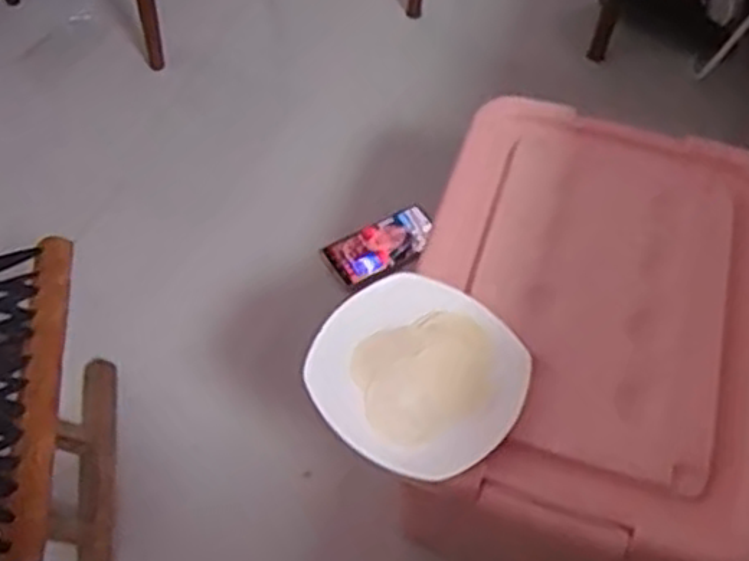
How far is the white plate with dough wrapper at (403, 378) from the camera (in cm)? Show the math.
Endpoints: (332, 313), (503, 441)
Actual size ≈ 19.0 cm
Apparent size = sqrt((503 - 332)^2 + (441 - 313)^2) = 214 px
Focal length ≈ 880 px
Distance from the camera = focal length * actual size / apparent size = 880 * 19.0 / 214 = 78.1 cm
